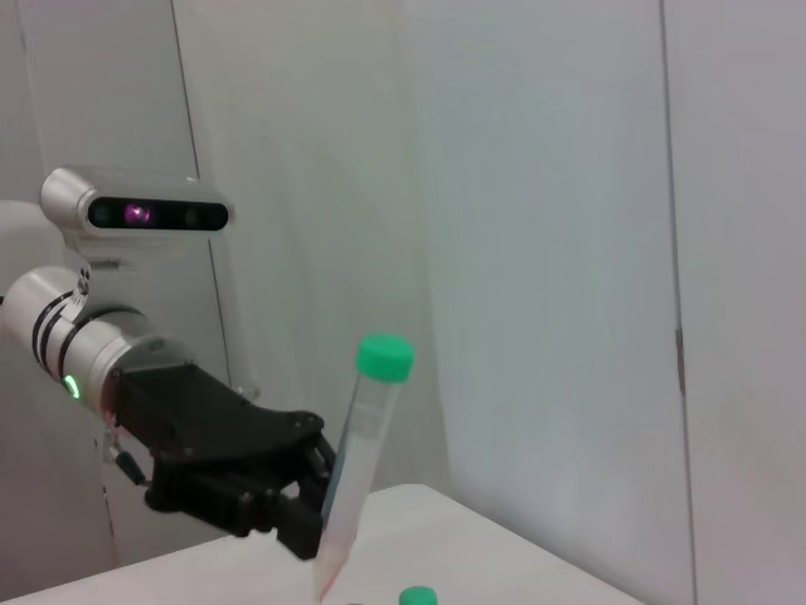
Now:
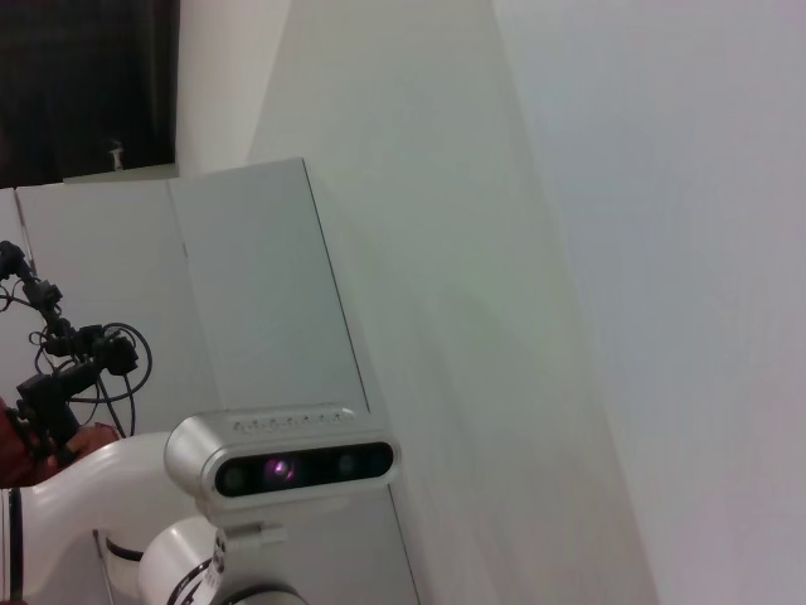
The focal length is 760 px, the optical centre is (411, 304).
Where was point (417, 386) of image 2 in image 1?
[257, 223]
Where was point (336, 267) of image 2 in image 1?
[188, 91]
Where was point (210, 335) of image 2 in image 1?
[43, 139]
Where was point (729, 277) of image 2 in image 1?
[537, 157]
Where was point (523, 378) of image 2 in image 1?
[358, 227]
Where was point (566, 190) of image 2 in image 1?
[420, 55]
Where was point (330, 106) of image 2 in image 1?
out of view
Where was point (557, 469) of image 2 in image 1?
[375, 311]
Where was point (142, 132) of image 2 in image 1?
out of view
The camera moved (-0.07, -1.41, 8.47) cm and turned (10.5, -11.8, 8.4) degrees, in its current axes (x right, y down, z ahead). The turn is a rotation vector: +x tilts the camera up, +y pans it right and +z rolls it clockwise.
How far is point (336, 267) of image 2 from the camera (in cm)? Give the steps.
Match in image 1: (188, 91)
Lens distortion: small
Corrected for the turn = (188, 91) rotated by (-10.5, 11.8, -8.4) degrees = (338, 262)
Disparity in y = 262 − 267 = -5 px, too small to triangulate
Depth by eye ≈ 174.5 cm
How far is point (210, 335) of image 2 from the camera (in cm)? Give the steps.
Match in image 1: (43, 139)
Lens distortion: small
Corrected for the turn = (43, 139) rotated by (-10.5, 11.8, -8.4) degrees = (217, 327)
Disparity in y = 327 − 335 = -8 px, too small to triangulate
Depth by eye ≈ 165.5 cm
